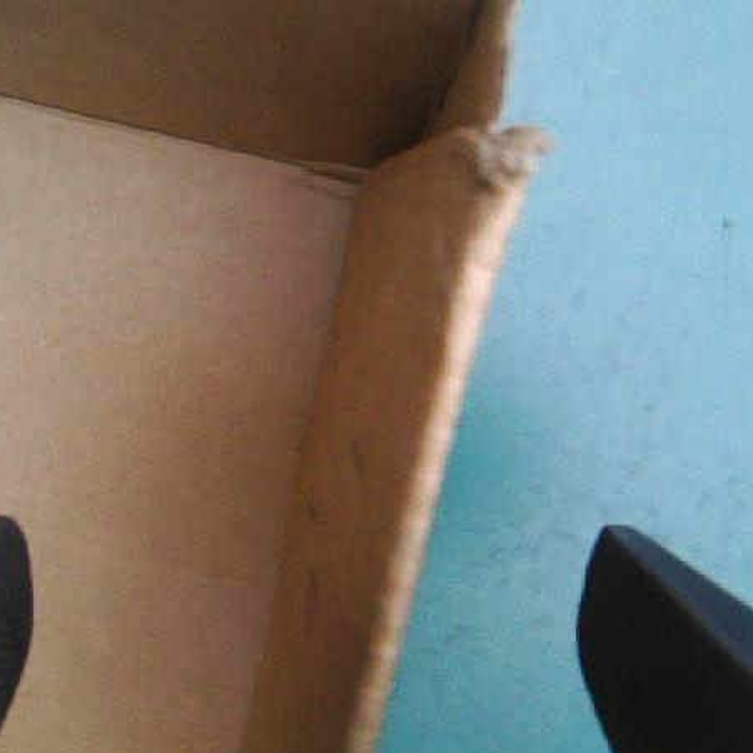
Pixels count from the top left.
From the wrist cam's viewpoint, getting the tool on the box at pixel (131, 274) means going up.
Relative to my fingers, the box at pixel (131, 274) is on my left.
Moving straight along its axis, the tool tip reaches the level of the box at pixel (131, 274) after 7.2 centimetres.
